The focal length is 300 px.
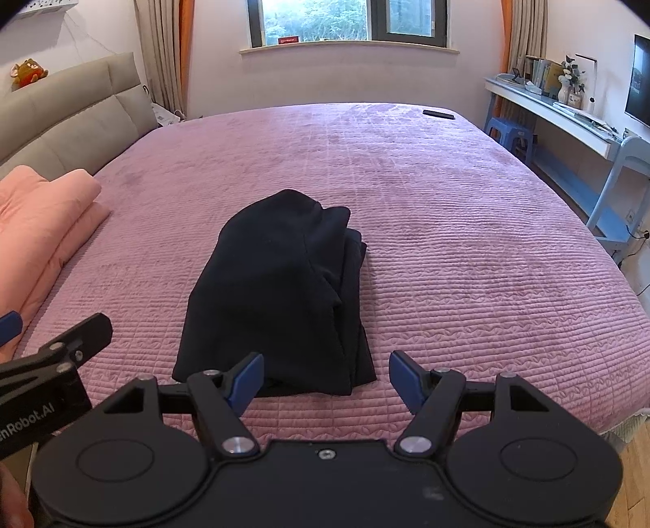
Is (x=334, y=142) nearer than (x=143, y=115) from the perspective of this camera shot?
Yes

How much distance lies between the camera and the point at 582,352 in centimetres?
36.1

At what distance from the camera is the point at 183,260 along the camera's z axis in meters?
0.57

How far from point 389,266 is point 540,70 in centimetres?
237.6

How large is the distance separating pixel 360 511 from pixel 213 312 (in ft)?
1.20

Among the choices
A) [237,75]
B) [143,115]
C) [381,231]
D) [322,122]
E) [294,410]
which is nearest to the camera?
[294,410]

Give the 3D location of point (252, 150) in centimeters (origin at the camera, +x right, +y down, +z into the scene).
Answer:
(-28.3, -48.5, 101.6)

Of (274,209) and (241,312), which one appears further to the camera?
(274,209)

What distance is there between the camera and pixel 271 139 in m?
1.09

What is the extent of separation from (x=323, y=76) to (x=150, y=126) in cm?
132.4

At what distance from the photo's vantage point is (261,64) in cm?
185.9

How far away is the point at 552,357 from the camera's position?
1.201 feet

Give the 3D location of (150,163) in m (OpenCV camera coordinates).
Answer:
(-0.775, -0.513, 1.075)

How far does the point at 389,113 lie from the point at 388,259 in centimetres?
115.3

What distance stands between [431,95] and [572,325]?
88.41 inches

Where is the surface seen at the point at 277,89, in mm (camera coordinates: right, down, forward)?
(-407, -1507, 2003)

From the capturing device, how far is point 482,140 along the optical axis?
42.40 inches

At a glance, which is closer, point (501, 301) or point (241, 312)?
point (241, 312)

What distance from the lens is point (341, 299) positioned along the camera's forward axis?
39.2cm

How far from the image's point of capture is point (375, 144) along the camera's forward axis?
984 mm

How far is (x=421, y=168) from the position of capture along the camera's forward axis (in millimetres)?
831

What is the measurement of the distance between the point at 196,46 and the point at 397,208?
2322 millimetres

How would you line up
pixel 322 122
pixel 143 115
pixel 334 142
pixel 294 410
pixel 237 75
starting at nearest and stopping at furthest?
pixel 294 410
pixel 334 142
pixel 322 122
pixel 143 115
pixel 237 75
